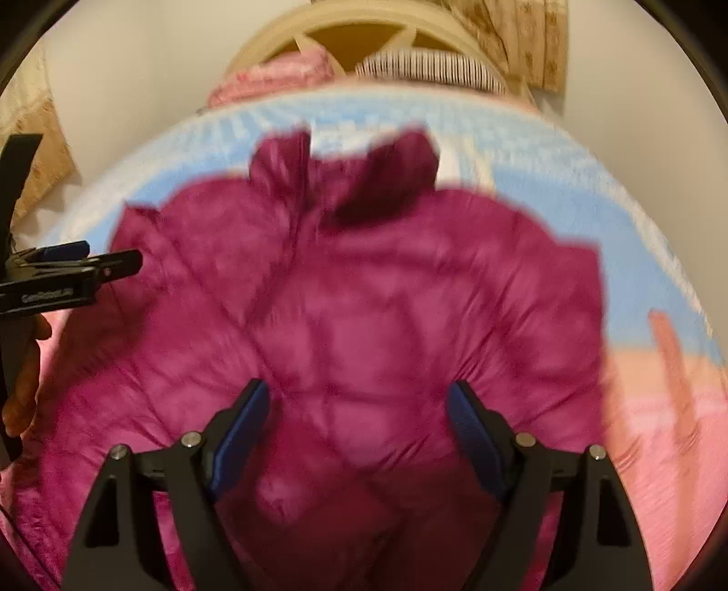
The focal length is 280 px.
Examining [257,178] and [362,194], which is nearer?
[362,194]

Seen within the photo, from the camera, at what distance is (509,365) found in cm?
10.9

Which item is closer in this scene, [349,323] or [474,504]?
[474,504]

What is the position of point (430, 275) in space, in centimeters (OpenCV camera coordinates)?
(3.8, -1.7, 13.8)

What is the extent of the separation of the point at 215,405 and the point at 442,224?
16.9cm

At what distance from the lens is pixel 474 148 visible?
1.131 ft

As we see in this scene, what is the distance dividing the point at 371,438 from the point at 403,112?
0.61 metres

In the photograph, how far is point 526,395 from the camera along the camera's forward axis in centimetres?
10.0

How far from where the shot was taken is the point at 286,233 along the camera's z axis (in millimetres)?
203

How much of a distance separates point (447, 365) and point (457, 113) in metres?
0.65

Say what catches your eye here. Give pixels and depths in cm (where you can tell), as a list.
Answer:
- magenta puffer jacket (364, 318): 12.6 cm
- cream headboard (364, 36)
- folded pink quilt (281, 72)
- striped pillow (427, 68)
- curtain (523, 36)

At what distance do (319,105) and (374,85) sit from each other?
16.99 inches

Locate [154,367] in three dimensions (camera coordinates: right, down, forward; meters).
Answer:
(-0.106, 0.031, 0.117)

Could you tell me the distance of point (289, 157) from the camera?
202 millimetres

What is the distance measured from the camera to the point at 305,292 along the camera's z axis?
5.67 inches

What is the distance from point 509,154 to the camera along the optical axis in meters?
0.34

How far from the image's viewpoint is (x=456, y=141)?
366 mm

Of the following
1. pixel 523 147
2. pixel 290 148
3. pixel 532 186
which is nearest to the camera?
pixel 290 148
